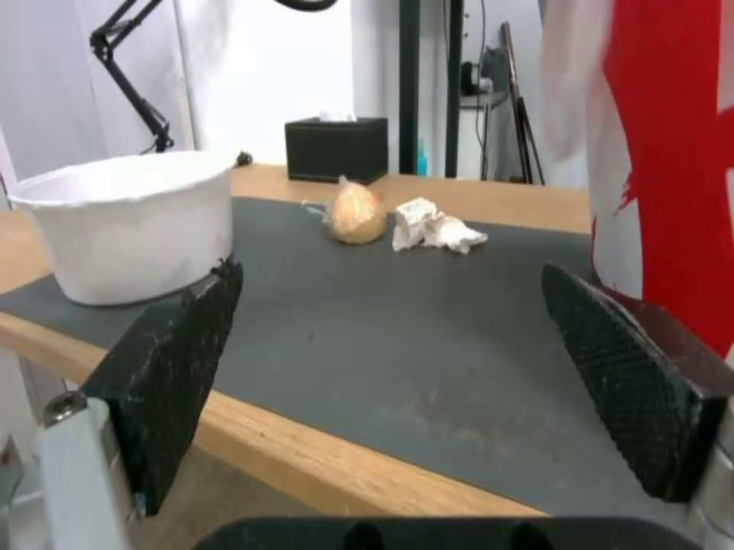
Q1. Please report the distance between the lens and the beige wrapped ball @ column 357, row 215. Roughly is fine. Spell it out.
A1. fifty centimetres

Q2. Does the camera see point column 484, row 350 from a shorter distance than the crumpled white napkin @ column 435, row 228? (Y/N)
A2. Y

Q3. does the camera sit more than 50 centimetres from point column 495, row 499
(Y/N)
A3. N

Q4. Relative to the camera, is point column 173, row 238 farther off than point column 618, row 100? (Y/N)
A4. Y

Q5. Estimate how far from the lens point column 329, row 101 is. Roughly is fine. Spell it out.
A5. ninety centimetres

Q6. Of point column 385, row 313 and point column 531, row 461, which one is farther from the camera?
A6. point column 385, row 313

Q7. I'm wondering how far point column 531, row 461 is from point column 385, row 313. Roughly is fine. Spell it out.
A7. seventeen centimetres

